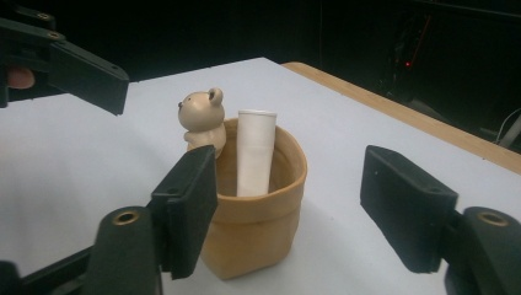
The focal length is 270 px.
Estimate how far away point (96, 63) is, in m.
0.140
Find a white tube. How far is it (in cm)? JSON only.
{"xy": [256, 153], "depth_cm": 16.0}
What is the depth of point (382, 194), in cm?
8.6
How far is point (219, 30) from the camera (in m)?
1.098
